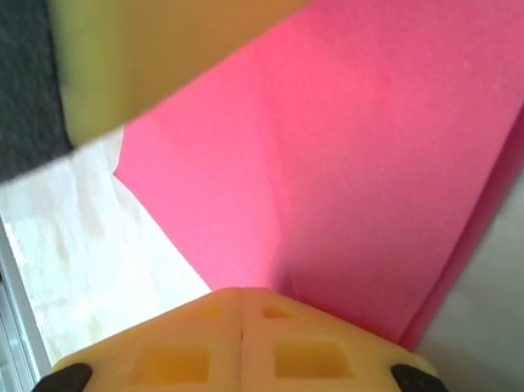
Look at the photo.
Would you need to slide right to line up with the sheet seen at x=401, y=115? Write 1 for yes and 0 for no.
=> 1
